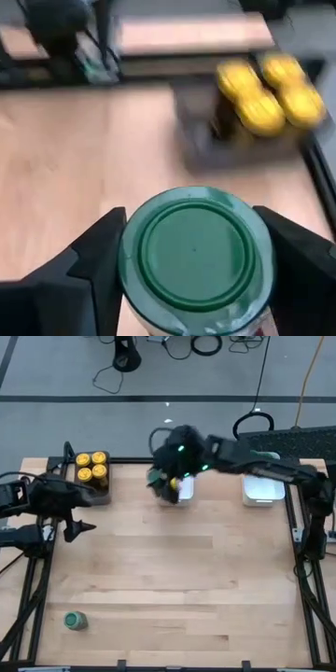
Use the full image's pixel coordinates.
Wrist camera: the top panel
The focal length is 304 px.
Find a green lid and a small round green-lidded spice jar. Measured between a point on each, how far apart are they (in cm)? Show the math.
Green lid: pixel (132, 254), depth ≈ 8.9 cm
Small round green-lidded spice jar: pixel (197, 251), depth ≈ 8.7 cm
Difference in the image plane ≈ 1.9 cm
Depth difference = 8.9 − 8.7 = 0.2 cm
Total distance = √(difference in the image plane² + depth difference²) = √(1.9² + 0.2²) = 1.9 cm
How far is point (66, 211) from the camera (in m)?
0.405
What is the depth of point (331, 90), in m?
1.754
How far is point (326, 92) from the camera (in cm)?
175.0
